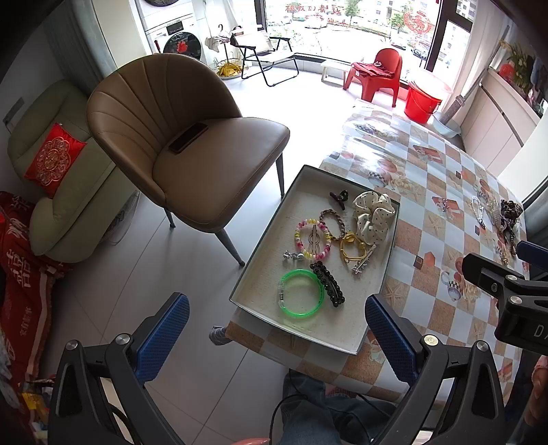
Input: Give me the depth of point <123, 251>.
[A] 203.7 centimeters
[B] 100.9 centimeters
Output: B
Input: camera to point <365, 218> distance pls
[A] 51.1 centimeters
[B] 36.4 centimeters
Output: B
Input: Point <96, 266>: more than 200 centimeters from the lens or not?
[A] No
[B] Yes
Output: A
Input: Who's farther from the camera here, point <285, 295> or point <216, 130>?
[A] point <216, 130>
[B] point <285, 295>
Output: A
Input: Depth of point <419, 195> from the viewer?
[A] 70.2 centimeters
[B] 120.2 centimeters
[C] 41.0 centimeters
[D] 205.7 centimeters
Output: C
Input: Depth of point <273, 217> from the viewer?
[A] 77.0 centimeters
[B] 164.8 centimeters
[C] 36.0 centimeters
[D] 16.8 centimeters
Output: C
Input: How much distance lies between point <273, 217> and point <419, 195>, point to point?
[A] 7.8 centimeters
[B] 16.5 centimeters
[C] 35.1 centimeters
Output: C
